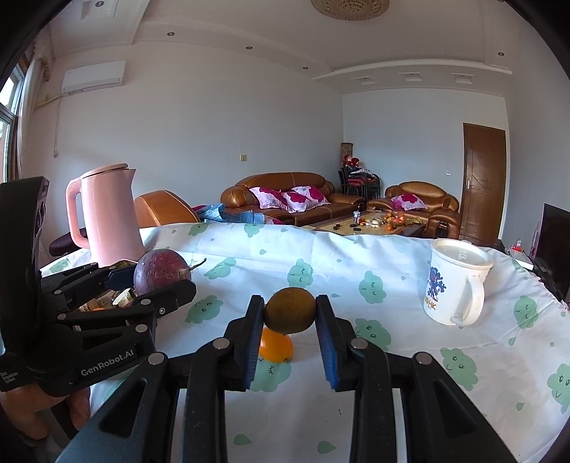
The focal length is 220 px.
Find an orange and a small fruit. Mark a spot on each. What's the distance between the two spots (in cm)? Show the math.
Orange: pixel (276, 347), depth: about 19.0 cm
Small fruit: pixel (290, 310), depth: about 10.5 cm
Offset across the image: about 6.5 cm
Depth offset = 19.0 - 10.5 = 8.5 cm
Total distance = sqrt(offset across the image^2 + depth offset^2) = sqrt(6.5^2 + 8.5^2) = 10.7 cm
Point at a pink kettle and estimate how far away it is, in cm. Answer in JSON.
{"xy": [109, 217], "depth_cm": 33.1}
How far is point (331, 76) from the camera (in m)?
3.124
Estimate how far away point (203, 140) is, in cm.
237.5
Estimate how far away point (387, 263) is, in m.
0.339
